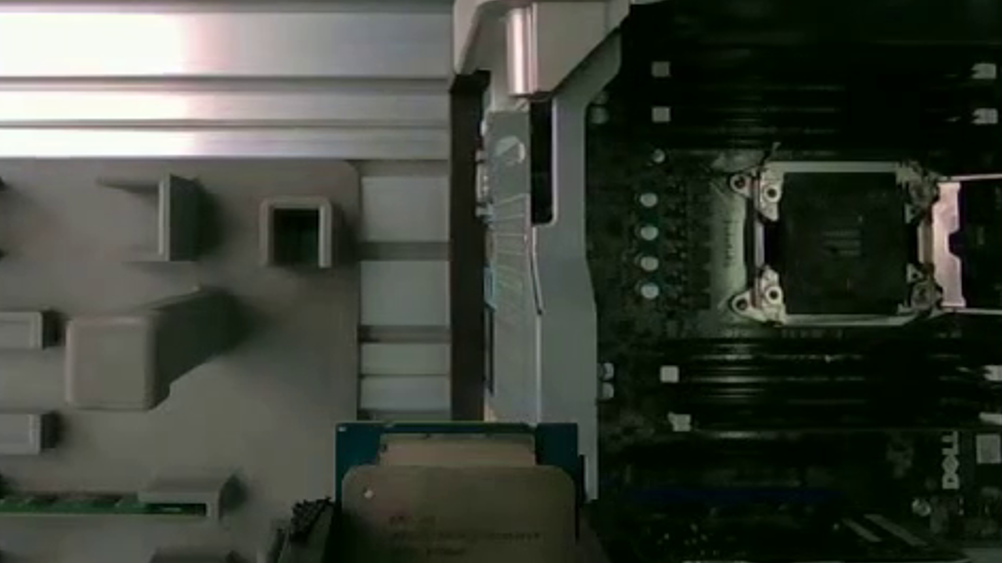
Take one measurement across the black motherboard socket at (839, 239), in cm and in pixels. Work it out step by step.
Real size ≈ 6.5 cm
Endpoints: (839, 171), (839, 313)
Apparent size = 313 − 171 = 142 px
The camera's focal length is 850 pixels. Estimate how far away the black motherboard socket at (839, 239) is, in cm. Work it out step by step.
Depth = focal length × real size ÷ apparent size = 850 × 6.5 ÷ 142 = 38.9 cm
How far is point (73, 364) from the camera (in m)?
0.259
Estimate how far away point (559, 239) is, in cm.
25.1
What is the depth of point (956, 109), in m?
0.382
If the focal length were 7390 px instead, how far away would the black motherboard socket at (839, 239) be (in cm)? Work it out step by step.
Depth = focal length × real size ÷ apparent size = 7390 × 6.5 ÷ 142 = 338.3 cm
